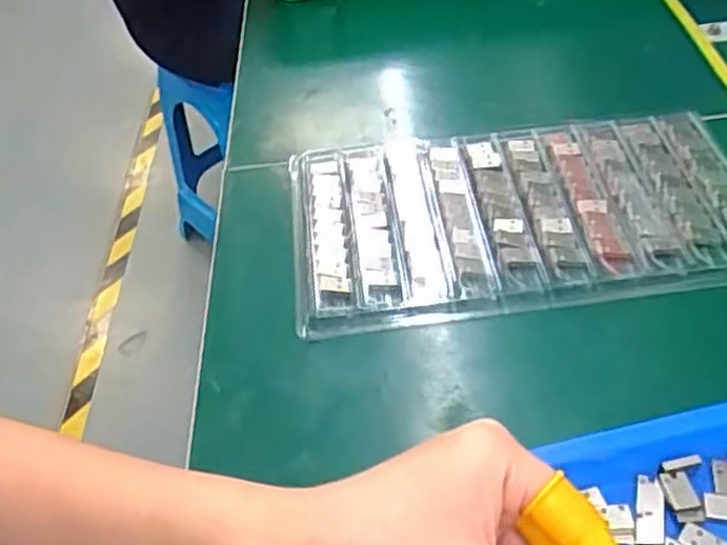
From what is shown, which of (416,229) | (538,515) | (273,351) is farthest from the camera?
(416,229)

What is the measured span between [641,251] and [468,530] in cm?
26.0

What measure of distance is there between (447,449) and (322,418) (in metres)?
0.15

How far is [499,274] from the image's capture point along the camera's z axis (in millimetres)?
443

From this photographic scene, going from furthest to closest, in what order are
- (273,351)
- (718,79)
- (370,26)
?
(370,26)
(718,79)
(273,351)

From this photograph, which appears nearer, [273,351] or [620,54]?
[273,351]

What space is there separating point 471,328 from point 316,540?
20.6 cm

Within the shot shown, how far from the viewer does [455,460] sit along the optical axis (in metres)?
0.25

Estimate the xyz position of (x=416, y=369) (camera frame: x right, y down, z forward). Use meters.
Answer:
(0.029, 0.054, 0.413)

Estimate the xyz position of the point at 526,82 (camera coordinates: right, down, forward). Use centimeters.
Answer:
(14.8, -17.2, 68.0)

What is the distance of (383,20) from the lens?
2.450 feet

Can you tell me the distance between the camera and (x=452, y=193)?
501 millimetres

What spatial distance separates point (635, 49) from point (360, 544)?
1.805ft

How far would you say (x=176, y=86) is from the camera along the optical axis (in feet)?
4.46

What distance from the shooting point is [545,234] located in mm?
462

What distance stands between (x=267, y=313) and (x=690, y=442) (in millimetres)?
237

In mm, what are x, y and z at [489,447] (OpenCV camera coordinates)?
(43, 59, 254)

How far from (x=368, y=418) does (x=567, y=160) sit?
23.6cm

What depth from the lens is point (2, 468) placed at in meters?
0.32

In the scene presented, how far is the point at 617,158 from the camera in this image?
1.653 ft

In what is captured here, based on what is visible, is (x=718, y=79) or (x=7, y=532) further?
(x=718, y=79)

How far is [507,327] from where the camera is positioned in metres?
0.43

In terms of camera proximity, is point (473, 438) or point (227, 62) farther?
point (227, 62)
